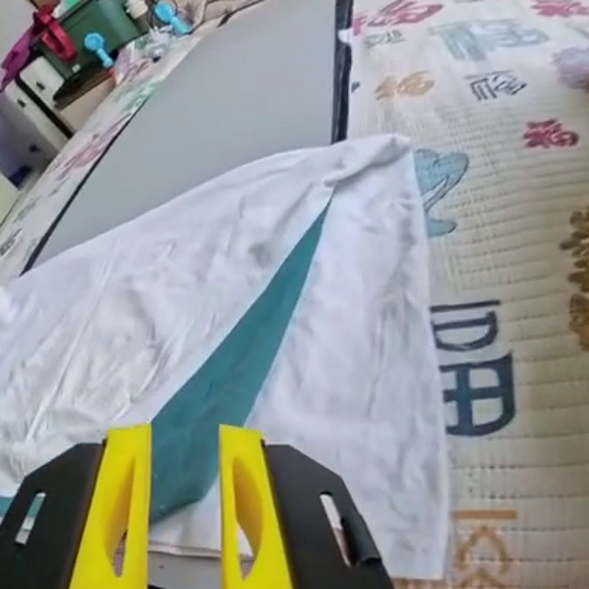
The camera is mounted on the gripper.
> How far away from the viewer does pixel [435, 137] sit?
About 44.7 centimeters.
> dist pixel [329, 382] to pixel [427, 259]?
About 13.0 centimeters.
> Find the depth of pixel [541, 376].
About 23.9 centimeters.
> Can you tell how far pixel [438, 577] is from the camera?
About 18.4 centimeters.
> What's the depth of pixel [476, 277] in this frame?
About 30.7 centimeters.
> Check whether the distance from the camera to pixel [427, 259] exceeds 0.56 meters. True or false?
False.
